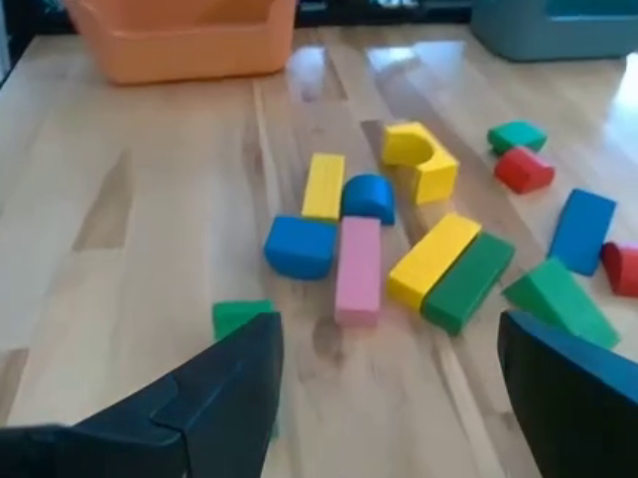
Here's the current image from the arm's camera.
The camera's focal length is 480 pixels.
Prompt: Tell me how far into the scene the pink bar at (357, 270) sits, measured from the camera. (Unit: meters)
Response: Approximately 0.280 meters.

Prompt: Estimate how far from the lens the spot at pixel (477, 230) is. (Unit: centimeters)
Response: It's about 30.4 centimeters away.

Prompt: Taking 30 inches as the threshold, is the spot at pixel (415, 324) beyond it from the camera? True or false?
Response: False.

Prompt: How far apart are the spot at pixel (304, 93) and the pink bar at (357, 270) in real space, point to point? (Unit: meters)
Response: It comes to 0.242 meters.

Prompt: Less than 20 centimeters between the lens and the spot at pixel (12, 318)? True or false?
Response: False.

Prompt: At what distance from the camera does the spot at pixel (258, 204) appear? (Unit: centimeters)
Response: Depth: 34.4 centimeters.

